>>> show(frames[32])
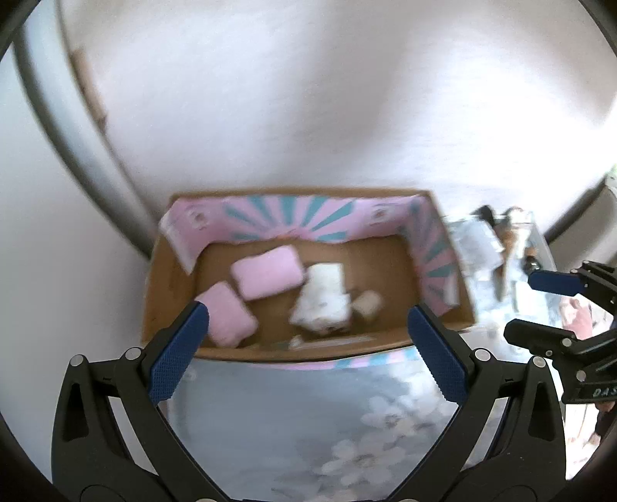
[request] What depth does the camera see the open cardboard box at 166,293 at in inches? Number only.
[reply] 9.1
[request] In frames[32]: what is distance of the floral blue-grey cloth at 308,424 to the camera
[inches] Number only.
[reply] 8.7
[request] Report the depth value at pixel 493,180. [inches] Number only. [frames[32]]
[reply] 10.7
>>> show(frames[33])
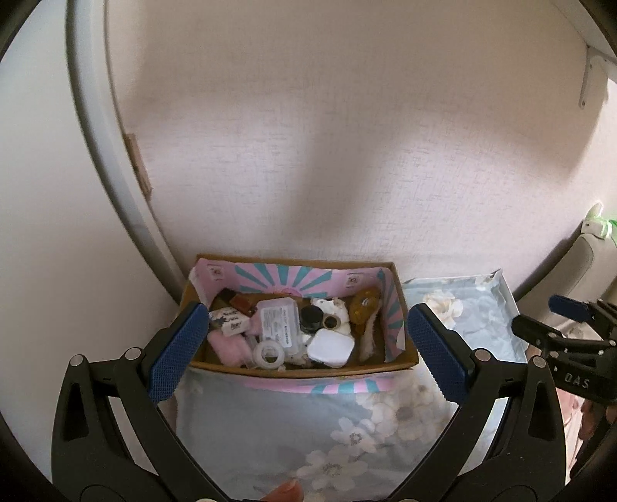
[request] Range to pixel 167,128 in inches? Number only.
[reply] 8.8
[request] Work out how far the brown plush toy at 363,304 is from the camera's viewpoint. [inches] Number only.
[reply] 15.2
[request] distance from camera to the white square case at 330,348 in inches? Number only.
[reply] 13.5
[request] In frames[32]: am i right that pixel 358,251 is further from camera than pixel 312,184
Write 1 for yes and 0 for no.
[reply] 1
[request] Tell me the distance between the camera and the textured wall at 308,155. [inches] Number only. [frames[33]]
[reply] 10.2
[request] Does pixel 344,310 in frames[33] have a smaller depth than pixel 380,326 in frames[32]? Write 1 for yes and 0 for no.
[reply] 0
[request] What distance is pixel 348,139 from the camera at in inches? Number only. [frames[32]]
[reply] 8.9
